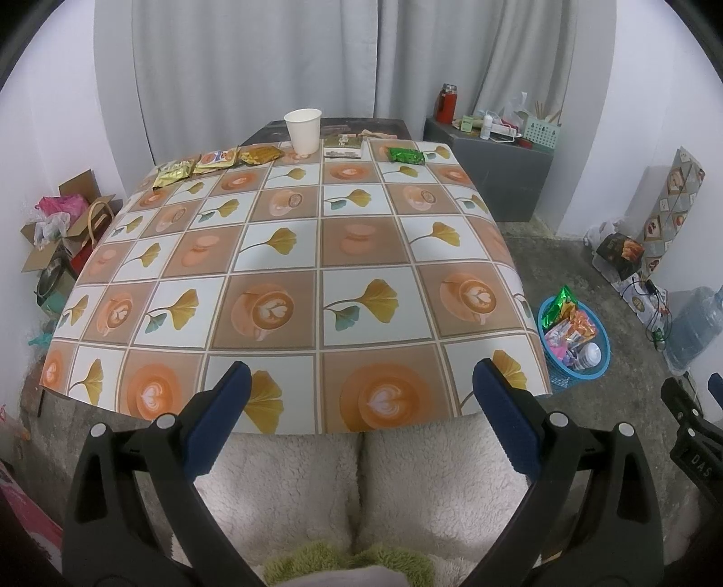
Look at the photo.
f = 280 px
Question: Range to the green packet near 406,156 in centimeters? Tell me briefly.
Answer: 48.7 cm from the camera.

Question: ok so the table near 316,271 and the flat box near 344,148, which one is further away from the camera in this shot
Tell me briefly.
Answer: The more distant is the flat box.

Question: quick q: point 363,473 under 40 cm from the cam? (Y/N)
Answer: Y

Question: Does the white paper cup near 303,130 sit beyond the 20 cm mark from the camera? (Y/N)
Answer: Y

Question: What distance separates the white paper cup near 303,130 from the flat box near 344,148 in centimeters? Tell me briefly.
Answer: Around 8.8 cm.

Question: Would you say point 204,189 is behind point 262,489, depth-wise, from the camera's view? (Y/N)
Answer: Y

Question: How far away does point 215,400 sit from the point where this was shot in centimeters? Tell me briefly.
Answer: That's 7.6 cm.

